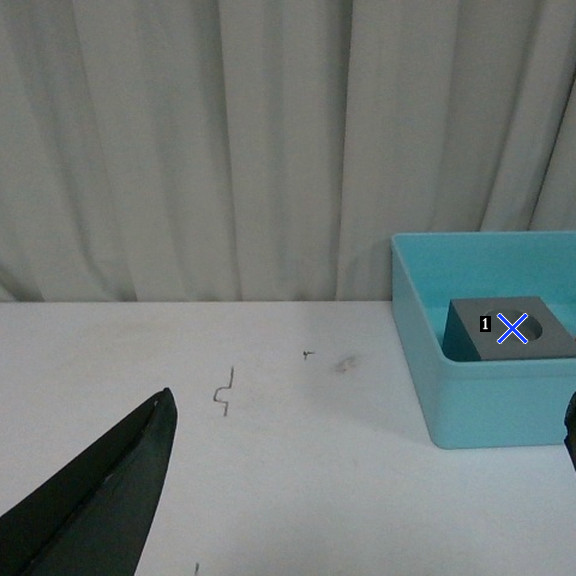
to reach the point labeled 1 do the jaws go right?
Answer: Yes
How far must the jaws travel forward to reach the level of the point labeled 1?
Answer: 28.7 cm
